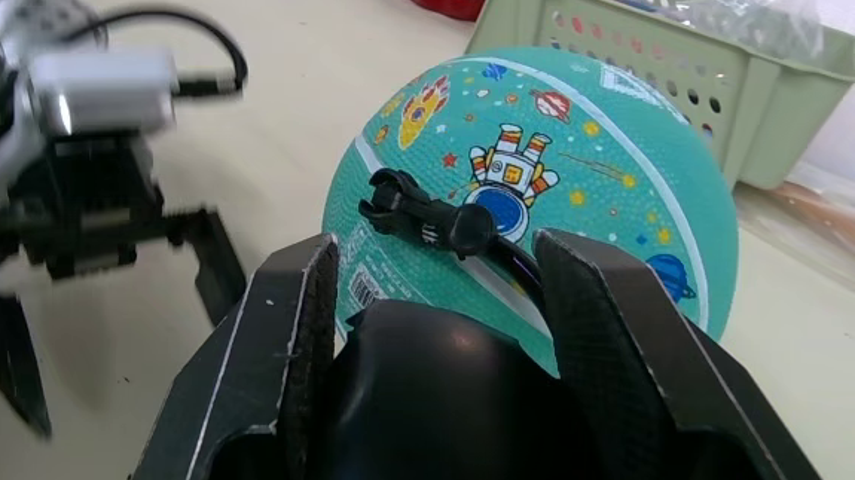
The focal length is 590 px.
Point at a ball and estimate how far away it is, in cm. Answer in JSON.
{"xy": [546, 137], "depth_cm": 19.0}
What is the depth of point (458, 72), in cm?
21.8
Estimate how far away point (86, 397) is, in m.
0.242
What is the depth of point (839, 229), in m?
0.469
